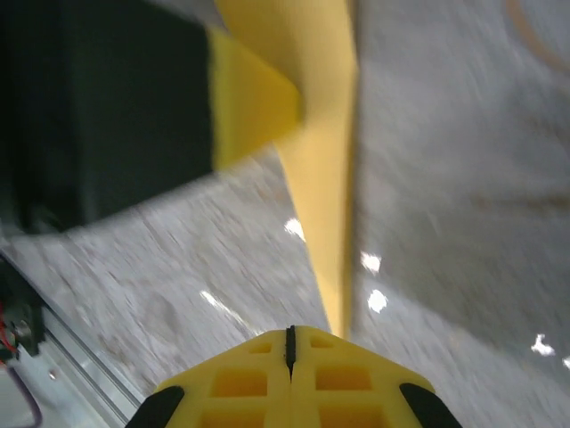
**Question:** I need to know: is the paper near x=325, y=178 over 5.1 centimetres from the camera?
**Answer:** Yep.

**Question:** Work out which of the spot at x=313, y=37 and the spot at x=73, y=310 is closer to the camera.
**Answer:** The spot at x=313, y=37.

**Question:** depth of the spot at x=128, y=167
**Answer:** 8.1 centimetres.

